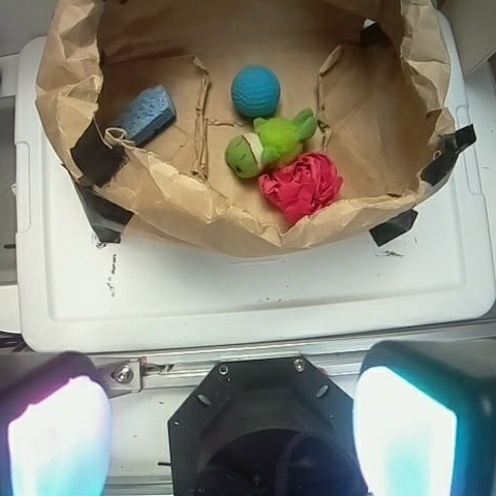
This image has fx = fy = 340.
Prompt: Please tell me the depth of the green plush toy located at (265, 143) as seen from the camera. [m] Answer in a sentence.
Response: In camera coordinates, the green plush toy located at (265, 143) has a depth of 0.264 m.

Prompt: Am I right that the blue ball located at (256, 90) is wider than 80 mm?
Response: Nope.

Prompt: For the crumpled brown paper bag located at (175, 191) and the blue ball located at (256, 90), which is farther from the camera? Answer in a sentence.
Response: Comparing how far the crumpled brown paper bag located at (175, 191) and the blue ball located at (256, 90) are from the camera, the farther is the blue ball.

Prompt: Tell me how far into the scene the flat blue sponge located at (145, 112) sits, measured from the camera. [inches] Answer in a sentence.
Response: Along the camera's viewing axis, the flat blue sponge located at (145, 112) is 11.0 in out.

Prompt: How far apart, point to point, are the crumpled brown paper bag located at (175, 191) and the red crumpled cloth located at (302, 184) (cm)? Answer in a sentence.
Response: The red crumpled cloth located at (302, 184) lies at a distance from the crumpled brown paper bag located at (175, 191) of about 12.3 cm.

